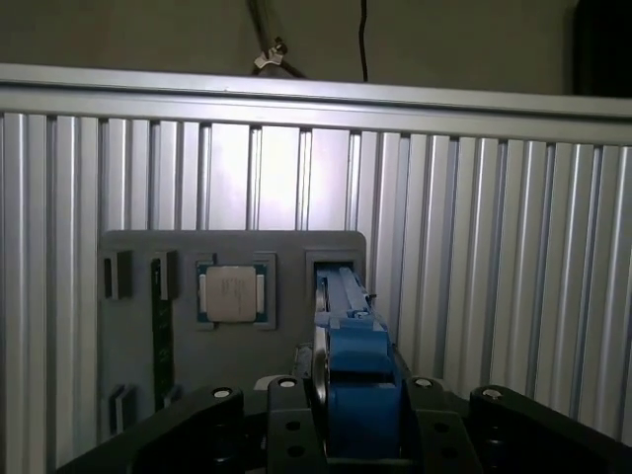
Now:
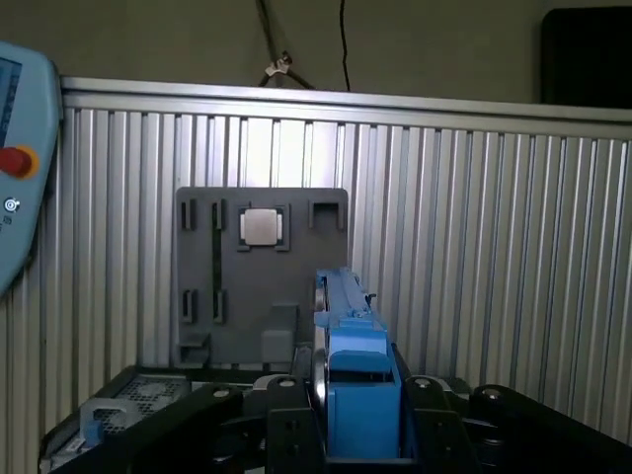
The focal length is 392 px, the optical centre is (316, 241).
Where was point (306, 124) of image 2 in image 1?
[301, 133]
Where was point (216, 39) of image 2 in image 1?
[199, 25]
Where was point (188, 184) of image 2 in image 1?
[120, 225]
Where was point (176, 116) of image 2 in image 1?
[100, 120]
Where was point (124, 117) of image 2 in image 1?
[20, 121]
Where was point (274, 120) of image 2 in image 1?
[251, 127]
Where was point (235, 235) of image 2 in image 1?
[192, 306]
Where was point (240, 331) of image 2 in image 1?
hidden
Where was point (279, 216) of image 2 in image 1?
[261, 278]
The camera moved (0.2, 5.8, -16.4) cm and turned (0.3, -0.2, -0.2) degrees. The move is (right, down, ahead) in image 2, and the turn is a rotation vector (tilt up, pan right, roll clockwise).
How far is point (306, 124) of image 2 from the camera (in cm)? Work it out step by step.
Same point in image 1: (301, 133)
Lens distortion: small
Corrected for the turn = (301, 133) rotated by (-0.3, 0.2, 0.2) degrees = (303, 135)
Shift in y = 135 - 124 = 11 px
Pixels from centre = 135 - 241 = -106 px
Depth = (focal length × move down - pixels from centre × move ahead) / shift = (392 × 5.8 - (-106) × (-16.4)) / 11 = (2273.6 - 1738.4) / 11 = 535.2 / 11 = 48.7 cm
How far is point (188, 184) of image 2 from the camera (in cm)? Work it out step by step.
Same point in image 1: (120, 225)
Lens distortion: small
Corrected for the turn = (120, 225) rotated by (-0.3, 0.2, 0.2) degrees = (122, 226)
Shift in x = 122 - 188 = -66 px
Pixels from centre = 122 - 316 = -194 px
Depth = (focal length × move right - pixels from centre × move ahead) / shift = (392 × 0.2 - (-194) × (-16.4)) / (-66) = (78.4 - 3181.6) / (-66) = -3103.2 / (-66) = 47.0 cm
